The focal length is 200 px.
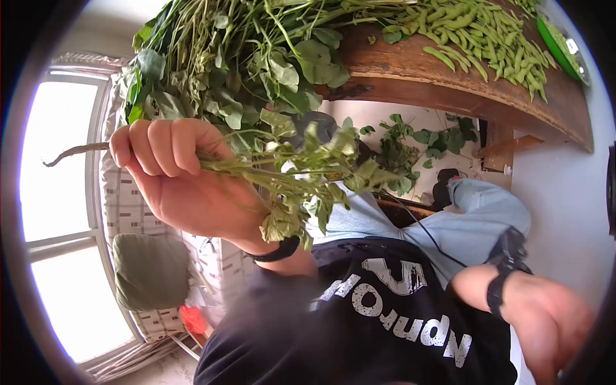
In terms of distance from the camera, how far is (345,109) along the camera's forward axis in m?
1.043

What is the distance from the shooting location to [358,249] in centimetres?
38.5

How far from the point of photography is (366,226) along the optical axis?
440mm

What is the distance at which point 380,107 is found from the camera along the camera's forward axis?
975mm

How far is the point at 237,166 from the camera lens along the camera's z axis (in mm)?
123

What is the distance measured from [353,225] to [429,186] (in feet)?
2.370

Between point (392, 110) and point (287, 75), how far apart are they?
902 millimetres

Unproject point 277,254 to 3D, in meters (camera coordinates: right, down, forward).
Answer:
(-0.052, 0.074, 0.218)

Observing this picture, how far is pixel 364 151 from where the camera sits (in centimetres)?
102.1

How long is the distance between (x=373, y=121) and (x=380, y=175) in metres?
0.860

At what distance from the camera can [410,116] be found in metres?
0.932

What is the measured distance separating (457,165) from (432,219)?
24.45 inches

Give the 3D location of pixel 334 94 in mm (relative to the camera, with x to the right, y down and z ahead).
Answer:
(26, -201, 373)

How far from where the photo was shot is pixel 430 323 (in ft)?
0.563

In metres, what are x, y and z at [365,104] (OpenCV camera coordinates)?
(0.244, -0.481, 0.999)

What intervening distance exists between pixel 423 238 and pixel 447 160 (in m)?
0.695

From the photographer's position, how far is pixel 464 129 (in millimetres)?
847
